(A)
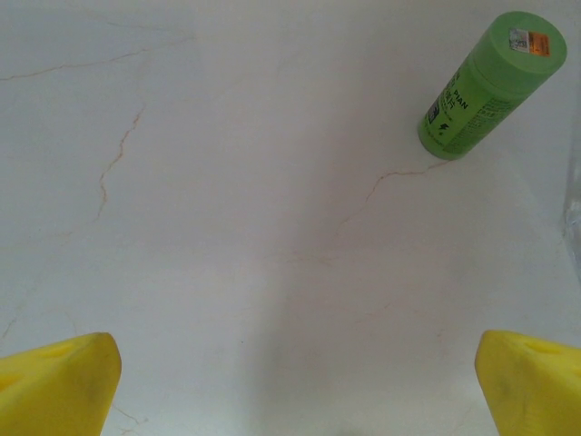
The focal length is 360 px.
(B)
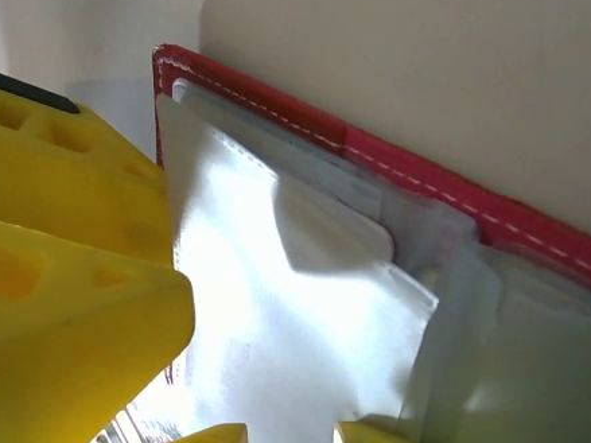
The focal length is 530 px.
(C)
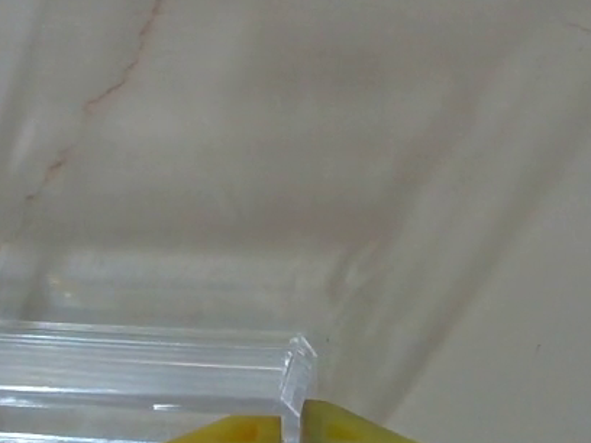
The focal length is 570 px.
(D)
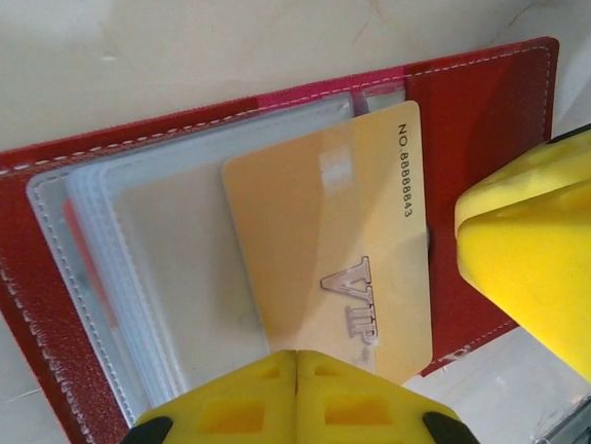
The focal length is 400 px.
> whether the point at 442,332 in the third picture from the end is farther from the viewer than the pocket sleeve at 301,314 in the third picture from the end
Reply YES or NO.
NO
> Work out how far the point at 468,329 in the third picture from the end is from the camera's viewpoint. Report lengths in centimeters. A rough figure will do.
7 cm
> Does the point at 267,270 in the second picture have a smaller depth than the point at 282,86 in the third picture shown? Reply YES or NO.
YES
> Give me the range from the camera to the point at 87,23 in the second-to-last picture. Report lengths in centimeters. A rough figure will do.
13 cm
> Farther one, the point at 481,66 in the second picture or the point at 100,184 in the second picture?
the point at 100,184 in the second picture
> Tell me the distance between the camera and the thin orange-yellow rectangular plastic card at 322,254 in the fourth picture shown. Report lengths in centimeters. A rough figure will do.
10 cm
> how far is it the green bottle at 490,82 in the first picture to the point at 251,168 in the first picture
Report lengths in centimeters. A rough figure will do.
18 cm
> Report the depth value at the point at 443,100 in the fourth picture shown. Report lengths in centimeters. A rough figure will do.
11 cm
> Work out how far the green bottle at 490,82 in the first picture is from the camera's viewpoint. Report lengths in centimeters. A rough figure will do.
23 cm
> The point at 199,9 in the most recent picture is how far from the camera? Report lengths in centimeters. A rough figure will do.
8 cm
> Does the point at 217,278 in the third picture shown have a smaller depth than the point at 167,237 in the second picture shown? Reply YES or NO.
NO
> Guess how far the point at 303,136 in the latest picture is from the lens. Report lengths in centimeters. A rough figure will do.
9 cm
